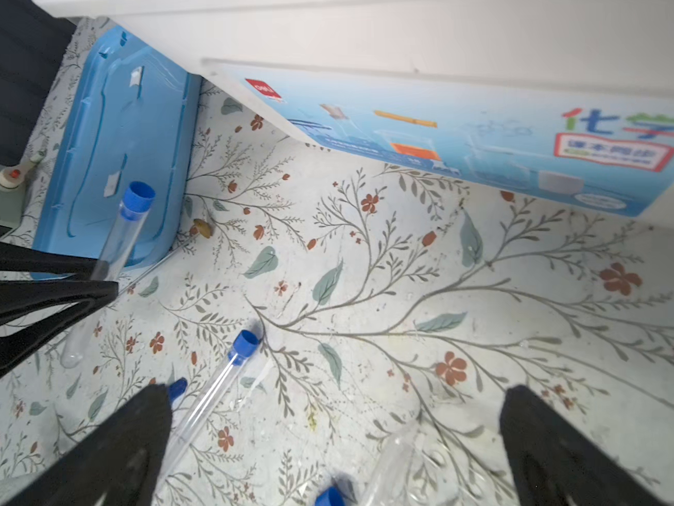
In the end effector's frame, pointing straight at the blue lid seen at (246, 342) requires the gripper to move down.
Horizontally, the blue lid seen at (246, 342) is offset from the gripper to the left.
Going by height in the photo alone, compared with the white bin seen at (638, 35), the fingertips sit lower.
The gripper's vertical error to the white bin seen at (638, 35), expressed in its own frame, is 0.085 meters up.
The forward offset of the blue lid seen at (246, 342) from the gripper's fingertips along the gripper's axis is 0.113 meters.
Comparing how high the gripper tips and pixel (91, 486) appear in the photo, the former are higher.
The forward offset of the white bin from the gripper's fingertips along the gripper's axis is 0.010 meters.
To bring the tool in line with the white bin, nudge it right.
